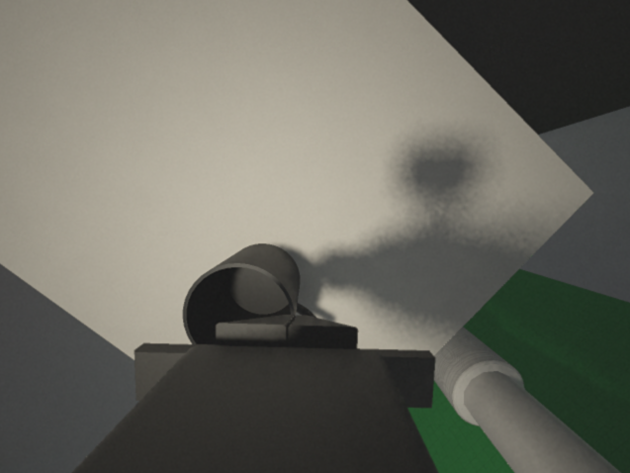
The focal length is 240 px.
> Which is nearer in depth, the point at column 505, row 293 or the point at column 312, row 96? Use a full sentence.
Of the two, the point at column 505, row 293 and the point at column 312, row 96, the one nearest the camera is the point at column 312, row 96.
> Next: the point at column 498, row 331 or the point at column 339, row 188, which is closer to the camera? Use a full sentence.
Between the point at column 498, row 331 and the point at column 339, row 188, the one that comes first in depth is the point at column 339, row 188.
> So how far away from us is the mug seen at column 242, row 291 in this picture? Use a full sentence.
The distance from the camera to the mug seen at column 242, row 291 is 11.4 inches.
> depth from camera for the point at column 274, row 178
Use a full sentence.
Relative to the camera, the point at column 274, row 178 sits at a depth of 10.9 inches.
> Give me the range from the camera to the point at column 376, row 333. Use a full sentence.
Along the camera's viewing axis, the point at column 376, row 333 is 11.9 inches out.
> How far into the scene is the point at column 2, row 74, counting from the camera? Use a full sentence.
The point at column 2, row 74 appears at a camera distance of 10.2 inches.
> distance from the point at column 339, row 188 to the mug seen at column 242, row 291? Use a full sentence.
Between the point at column 339, row 188 and the mug seen at column 242, row 291, the distance is 6.6 inches.
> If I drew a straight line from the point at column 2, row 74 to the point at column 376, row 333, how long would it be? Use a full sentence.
Taking depth into account, the point at column 2, row 74 and the point at column 376, row 333 are 20.0 inches apart.
